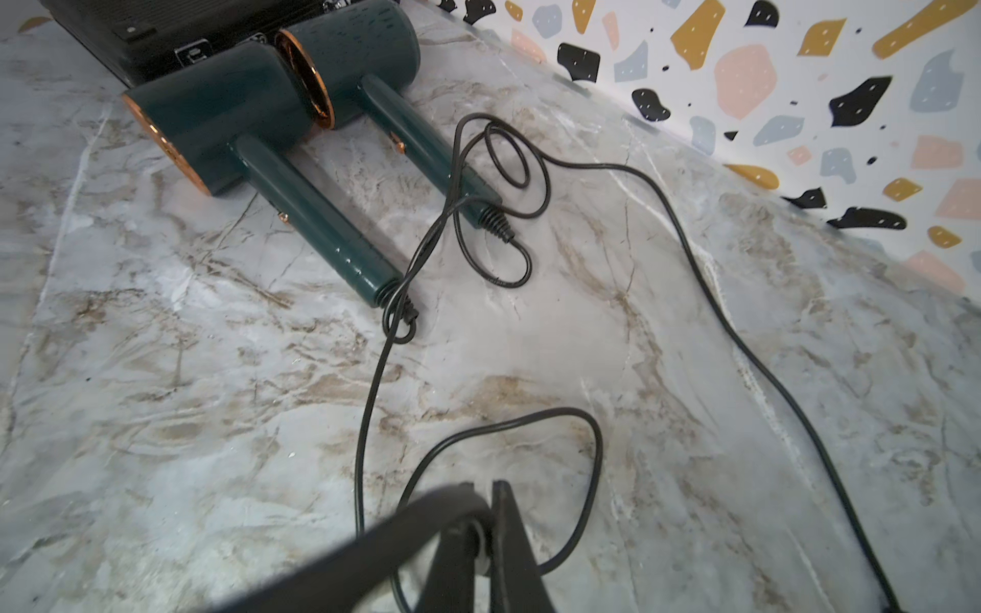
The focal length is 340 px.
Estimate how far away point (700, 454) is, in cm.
24.5
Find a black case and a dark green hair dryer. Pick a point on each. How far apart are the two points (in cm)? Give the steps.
Black case: at (144, 37), depth ≈ 27.7 cm
Dark green hair dryer: at (226, 111), depth ≈ 25.9 cm
Difference across the image ≈ 10.2 cm
Depth difference = 27.7 − 25.9 = 1.8 cm
Straight-line distance = √(difference across the image² + depth difference²) = √(10.2² + 1.8²) = 10.4 cm
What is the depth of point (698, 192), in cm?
35.2
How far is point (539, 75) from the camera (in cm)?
40.6
